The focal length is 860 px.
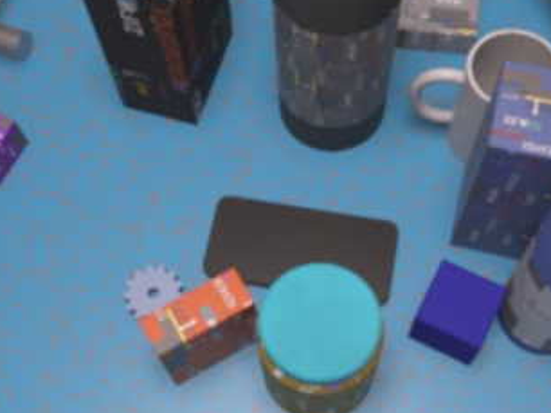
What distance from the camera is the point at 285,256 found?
0.652 metres

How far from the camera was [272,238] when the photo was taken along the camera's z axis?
659 millimetres

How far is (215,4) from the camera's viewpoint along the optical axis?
2.209ft

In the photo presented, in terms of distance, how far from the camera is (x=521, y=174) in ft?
1.759

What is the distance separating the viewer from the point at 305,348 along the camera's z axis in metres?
0.510

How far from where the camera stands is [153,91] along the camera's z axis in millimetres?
680

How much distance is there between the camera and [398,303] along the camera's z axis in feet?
2.106

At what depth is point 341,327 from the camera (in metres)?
0.515

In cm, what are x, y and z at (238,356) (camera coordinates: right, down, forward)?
(-2.7, 11.0, 63.0)

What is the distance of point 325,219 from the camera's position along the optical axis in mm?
664
